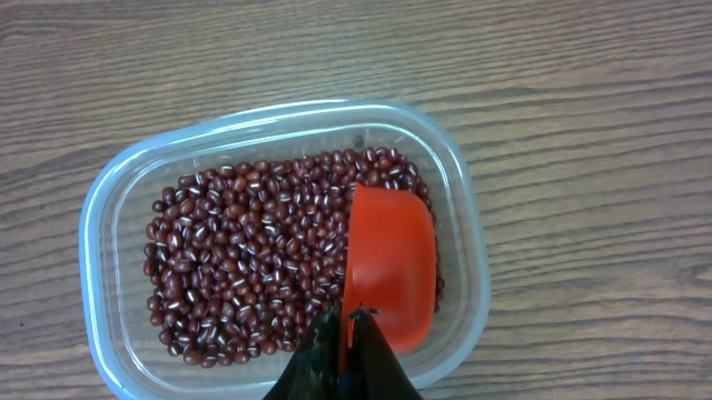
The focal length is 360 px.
Distance between the spot at pixel 373,282 and the spot at pixel 246,269 please
Use metres. Number only. 0.080
Distance between the spot at pixel 485,381 and the spot at pixel 313,289 please
Use metres. Number only. 0.114
Distance between the spot at pixel 329,268 and the spot at pixel 448,163 please
Use metres. Number only. 0.074
Quick one: depth of the spot at pixel 485,381, in metres? Number only. 0.201
i need the depth for the spot at pixel 448,163
Use metres. Number only. 0.142
What depth does the camera see the spot at pixel 313,289 at, in metres? Number only. 0.171
